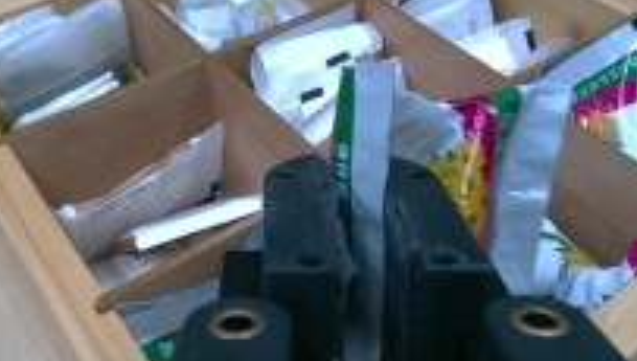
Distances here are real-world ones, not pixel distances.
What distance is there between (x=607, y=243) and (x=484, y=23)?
0.373 feet

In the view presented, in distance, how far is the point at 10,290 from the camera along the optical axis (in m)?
0.25

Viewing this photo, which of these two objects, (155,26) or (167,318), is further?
(155,26)

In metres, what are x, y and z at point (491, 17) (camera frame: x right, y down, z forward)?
(0.072, -0.068, 0.286)

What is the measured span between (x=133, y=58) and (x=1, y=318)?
0.360 ft

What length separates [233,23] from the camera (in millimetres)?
265

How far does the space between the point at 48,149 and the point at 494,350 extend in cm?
17.0

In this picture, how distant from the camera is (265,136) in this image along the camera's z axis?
21.0 cm

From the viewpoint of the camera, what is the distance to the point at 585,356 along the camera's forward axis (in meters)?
0.07

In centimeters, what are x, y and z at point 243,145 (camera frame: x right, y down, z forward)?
(-2.5, -1.1, 22.4)

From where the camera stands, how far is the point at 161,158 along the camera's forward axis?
0.752 feet

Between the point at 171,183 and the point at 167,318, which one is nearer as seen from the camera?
the point at 167,318

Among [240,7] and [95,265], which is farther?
[240,7]

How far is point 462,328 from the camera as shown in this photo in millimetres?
77

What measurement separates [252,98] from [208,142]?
0.03 m

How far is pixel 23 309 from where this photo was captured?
0.24 meters

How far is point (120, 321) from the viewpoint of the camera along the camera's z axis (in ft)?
0.50
